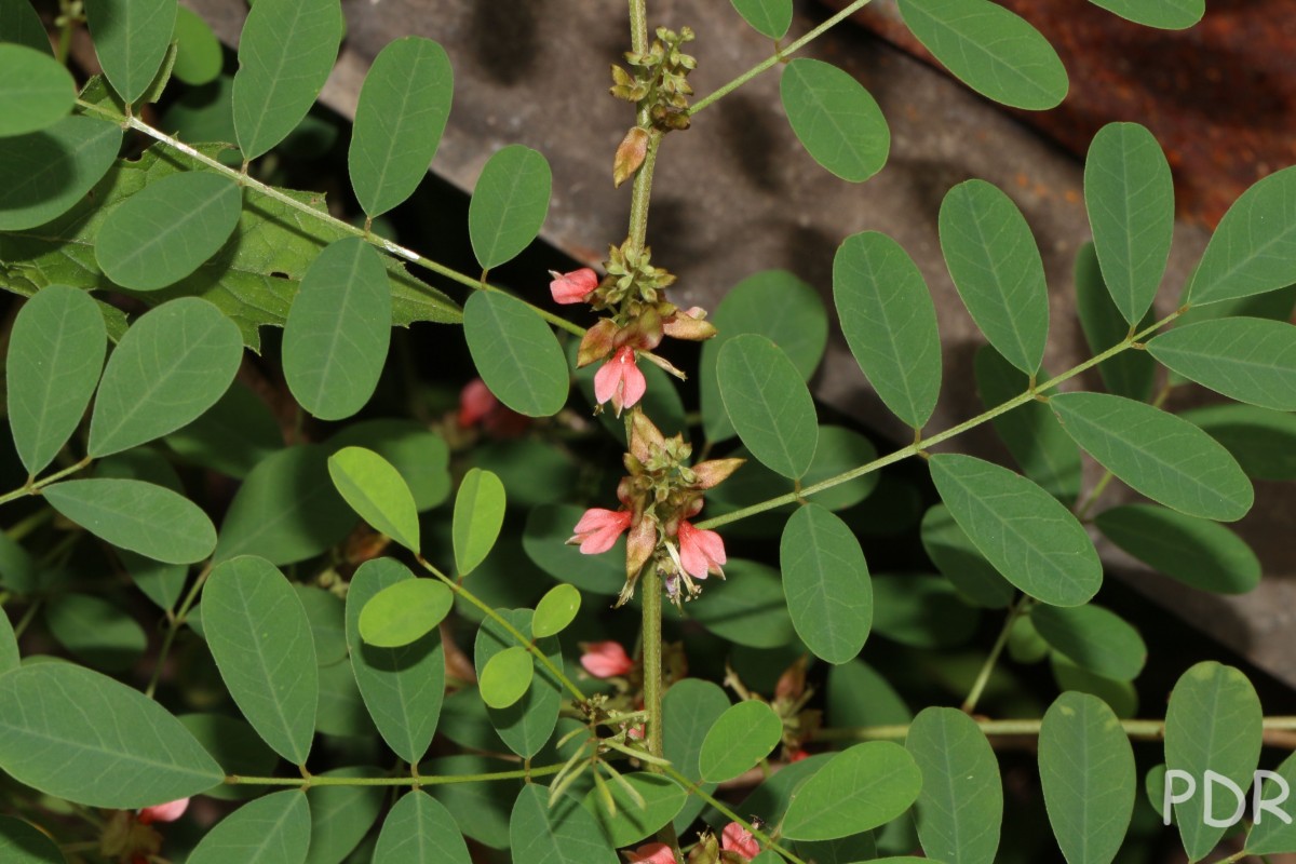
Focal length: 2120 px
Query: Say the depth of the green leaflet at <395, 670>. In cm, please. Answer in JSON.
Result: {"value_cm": 18.8}
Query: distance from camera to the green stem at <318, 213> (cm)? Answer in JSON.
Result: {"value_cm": 18.5}
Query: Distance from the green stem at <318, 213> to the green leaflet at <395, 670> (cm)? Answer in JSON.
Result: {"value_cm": 4.1}
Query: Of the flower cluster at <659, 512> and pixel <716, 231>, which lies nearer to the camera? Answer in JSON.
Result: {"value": "flower cluster at <659, 512>"}
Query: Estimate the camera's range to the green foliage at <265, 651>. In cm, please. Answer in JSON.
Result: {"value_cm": 18.3}
